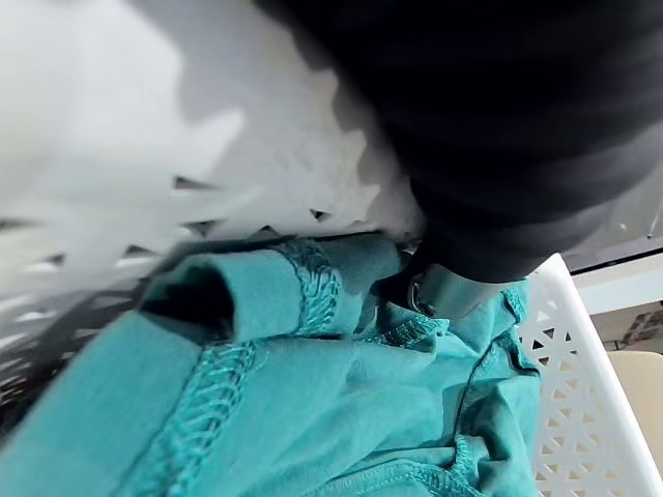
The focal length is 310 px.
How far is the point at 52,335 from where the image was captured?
6.6 centimetres

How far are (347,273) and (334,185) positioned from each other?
0.022 metres

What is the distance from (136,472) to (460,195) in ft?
0.273

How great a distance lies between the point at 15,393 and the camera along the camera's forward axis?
7.6cm

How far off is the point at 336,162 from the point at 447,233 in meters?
0.034

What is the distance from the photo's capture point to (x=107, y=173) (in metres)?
0.044

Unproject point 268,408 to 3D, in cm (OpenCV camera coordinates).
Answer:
(-1.7, 3.5, 7.4)

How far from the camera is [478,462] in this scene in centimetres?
13.2

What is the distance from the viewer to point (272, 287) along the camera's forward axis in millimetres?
62

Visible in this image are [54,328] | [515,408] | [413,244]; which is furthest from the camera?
[515,408]

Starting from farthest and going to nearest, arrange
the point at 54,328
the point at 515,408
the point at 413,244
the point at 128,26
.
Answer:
the point at 515,408 > the point at 413,244 > the point at 54,328 > the point at 128,26

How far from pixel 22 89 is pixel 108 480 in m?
0.063

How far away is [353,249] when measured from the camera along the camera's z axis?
0.255 ft

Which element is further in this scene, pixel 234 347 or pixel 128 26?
pixel 234 347

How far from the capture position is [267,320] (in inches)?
2.44

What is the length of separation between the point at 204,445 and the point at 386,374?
0.057 metres

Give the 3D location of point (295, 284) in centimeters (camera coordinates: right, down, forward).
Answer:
(-0.9, 0.5, 6.6)

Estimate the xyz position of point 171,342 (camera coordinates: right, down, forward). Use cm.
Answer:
(-3.2, 1.6, 6.0)

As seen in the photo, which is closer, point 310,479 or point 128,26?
point 128,26

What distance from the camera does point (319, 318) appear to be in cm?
7.4

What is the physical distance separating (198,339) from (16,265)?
30 millimetres

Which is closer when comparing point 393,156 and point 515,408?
point 393,156

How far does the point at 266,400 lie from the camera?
0.073 m
